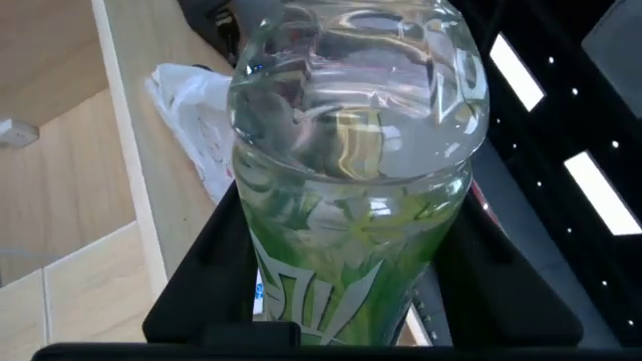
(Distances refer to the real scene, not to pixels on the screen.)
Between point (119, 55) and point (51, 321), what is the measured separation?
0.294 m

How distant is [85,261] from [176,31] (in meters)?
0.528

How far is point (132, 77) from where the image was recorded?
1.285 feet

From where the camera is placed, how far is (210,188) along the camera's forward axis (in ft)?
1.420

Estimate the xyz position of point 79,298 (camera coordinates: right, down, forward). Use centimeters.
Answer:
(-23.1, 11.4, 31.3)

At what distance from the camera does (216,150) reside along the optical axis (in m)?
0.565

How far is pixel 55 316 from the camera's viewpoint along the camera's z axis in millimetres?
319

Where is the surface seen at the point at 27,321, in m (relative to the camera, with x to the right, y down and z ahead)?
(-0.297, 0.143, 0.331)

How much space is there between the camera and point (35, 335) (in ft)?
1.059

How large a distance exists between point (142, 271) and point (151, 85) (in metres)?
0.249

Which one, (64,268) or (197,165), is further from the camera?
(197,165)

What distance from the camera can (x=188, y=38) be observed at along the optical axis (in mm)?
727

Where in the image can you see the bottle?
(351, 149)

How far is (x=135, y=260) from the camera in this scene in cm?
30.2

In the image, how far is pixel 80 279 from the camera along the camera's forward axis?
0.317m

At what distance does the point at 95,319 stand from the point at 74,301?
0.035 meters

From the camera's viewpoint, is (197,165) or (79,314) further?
(197,165)
